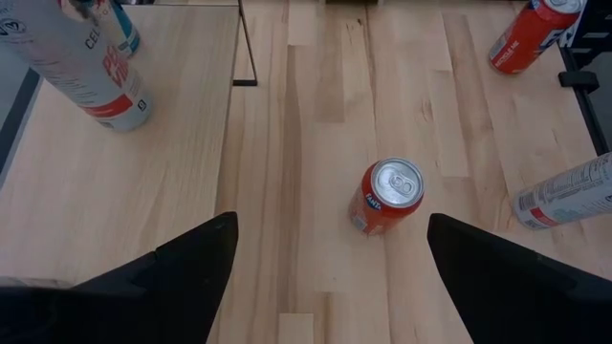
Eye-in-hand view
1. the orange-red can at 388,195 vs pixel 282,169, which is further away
pixel 282,169
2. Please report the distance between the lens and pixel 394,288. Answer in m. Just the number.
0.392
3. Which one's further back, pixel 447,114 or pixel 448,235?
pixel 447,114
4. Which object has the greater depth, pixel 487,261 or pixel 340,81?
pixel 340,81
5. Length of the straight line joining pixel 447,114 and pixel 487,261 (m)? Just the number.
0.461
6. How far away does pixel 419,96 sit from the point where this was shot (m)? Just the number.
0.497
